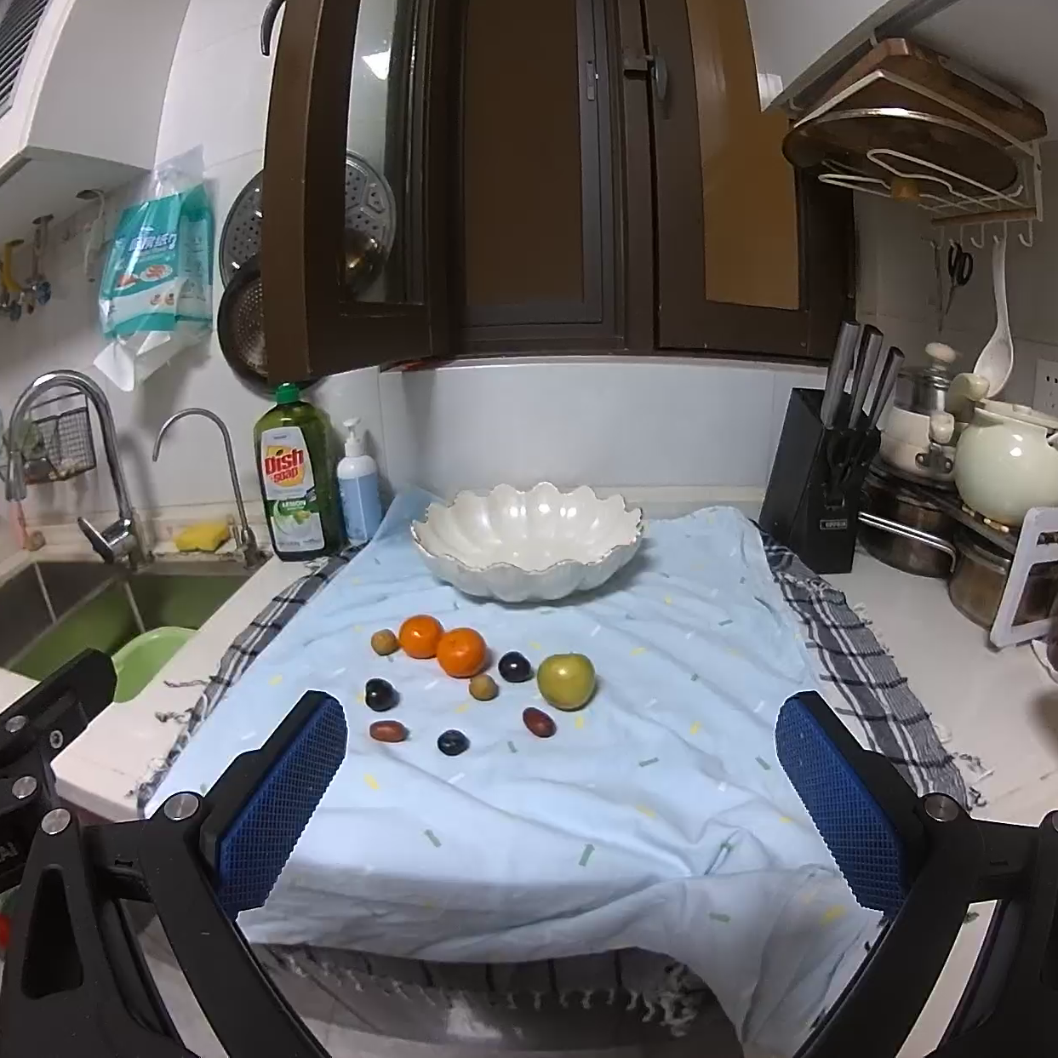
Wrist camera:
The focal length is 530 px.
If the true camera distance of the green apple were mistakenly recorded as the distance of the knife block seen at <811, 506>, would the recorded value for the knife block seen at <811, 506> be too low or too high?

too low

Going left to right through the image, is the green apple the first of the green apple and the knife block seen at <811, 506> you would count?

yes

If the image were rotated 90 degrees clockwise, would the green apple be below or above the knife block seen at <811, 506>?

above

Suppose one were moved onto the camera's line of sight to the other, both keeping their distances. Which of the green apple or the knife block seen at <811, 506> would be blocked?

the knife block

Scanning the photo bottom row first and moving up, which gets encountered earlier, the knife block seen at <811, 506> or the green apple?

the green apple

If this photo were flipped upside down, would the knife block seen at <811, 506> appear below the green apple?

yes

